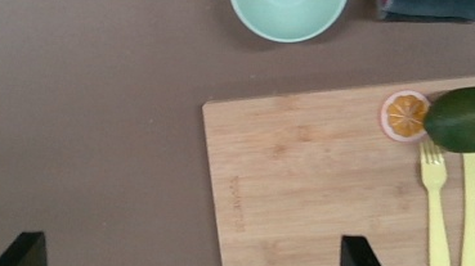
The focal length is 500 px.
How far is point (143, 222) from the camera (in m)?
0.603
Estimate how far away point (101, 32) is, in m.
0.582
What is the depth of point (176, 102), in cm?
58.3
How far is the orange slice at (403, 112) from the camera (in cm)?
55.9
